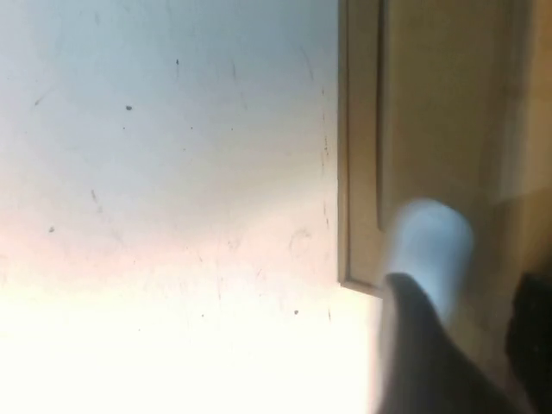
Operator: how far away is the spot at (135, 230) from the camera in this shot
Report lengths in centimetres. Just the number.
Robot: 26.3
Operator: Estimate how far from the lens the spot at (139, 303) is. Report lengths in centimetres. Just the number.
Robot: 27.2
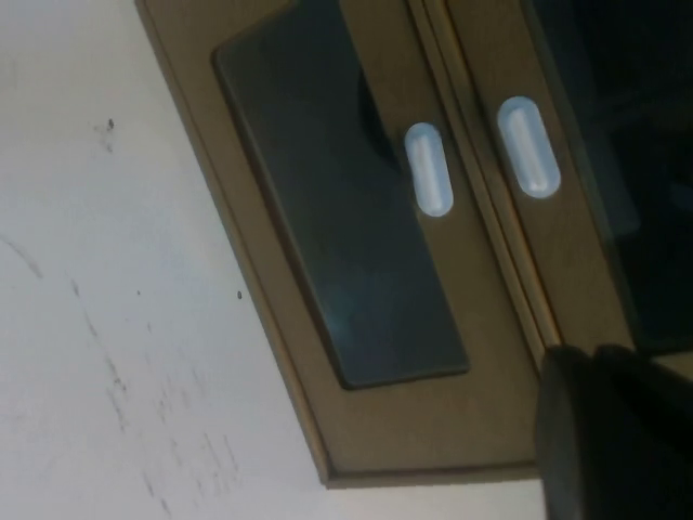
Operator: how far away is the spot at (394, 125) from the camera in this shot
Report lengths in centimetres. Just the number.
Robot: 28.0
Operator: Estimate how far from the lens the spot at (246, 431) is. Report lengths in centimetres. Just the number.
Robot: 32.6
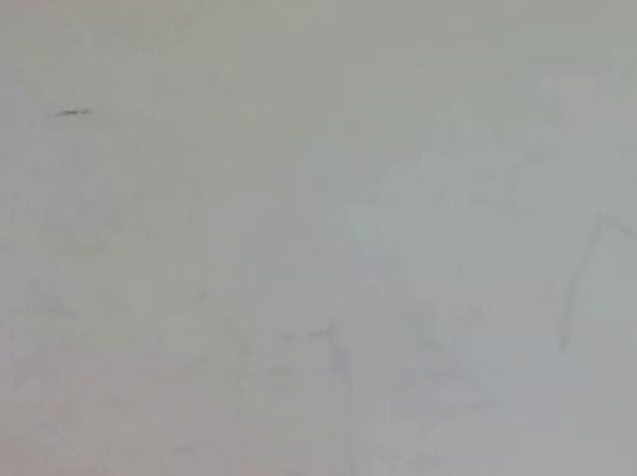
Operator: how far away is the spot at (491, 163) from the camera in this shot
Report lengths in centimetres. Just the number.
Robot: 34.3
Operator: Estimate how far from the lens the spot at (45, 58) is. Report lengths in centimetres. Just the number.
Robot: 38.7
